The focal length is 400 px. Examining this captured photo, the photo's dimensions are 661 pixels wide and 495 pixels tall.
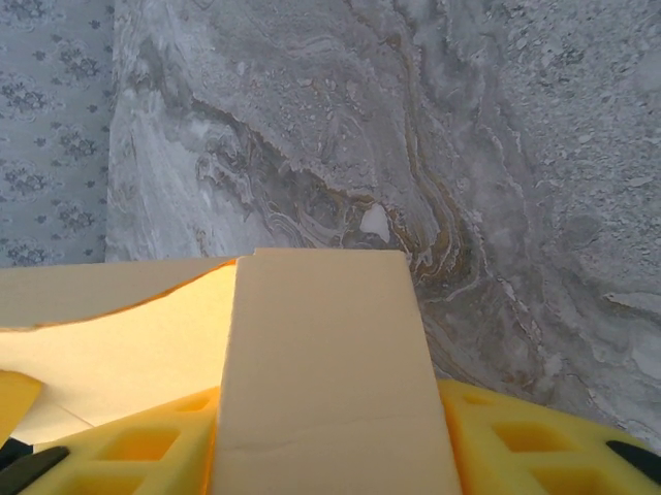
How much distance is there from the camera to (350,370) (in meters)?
0.07

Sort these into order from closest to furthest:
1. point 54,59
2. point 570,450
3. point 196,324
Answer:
point 570,450
point 196,324
point 54,59

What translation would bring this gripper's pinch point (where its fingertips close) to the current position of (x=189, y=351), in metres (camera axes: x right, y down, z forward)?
(-0.051, 0.001, 0.048)

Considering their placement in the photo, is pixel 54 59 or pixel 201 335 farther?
pixel 54 59

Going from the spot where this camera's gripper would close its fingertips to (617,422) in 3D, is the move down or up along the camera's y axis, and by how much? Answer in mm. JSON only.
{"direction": "down", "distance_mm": 25}

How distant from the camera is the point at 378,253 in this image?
0.09 meters

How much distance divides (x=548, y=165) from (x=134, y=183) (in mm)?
489

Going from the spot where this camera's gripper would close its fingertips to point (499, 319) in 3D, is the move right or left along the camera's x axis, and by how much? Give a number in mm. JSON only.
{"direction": "right", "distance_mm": 69}

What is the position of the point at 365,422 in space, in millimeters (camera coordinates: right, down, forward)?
(6, 30, 69)

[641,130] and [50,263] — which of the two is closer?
[641,130]

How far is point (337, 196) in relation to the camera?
0.24m

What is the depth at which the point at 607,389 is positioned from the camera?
5.51 inches

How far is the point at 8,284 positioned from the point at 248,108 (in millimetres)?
225

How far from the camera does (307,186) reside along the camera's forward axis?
0.26 metres

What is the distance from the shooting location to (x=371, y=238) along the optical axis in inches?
8.61

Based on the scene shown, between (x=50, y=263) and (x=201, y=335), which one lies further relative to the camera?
(x=50, y=263)

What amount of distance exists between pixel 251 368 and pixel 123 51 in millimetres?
579

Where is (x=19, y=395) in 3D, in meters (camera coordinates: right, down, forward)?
(-0.117, 0.055, 0.149)

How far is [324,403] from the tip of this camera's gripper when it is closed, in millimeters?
24

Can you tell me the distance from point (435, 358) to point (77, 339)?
0.15 metres

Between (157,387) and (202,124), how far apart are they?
0.861ft

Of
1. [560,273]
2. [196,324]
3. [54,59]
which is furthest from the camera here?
[54,59]

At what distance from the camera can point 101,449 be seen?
64 mm

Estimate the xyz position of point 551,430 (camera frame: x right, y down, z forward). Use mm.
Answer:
(38, 32, 69)

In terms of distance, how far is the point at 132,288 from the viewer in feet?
0.37

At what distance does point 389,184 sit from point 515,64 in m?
0.08

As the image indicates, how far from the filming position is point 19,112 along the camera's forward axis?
544mm
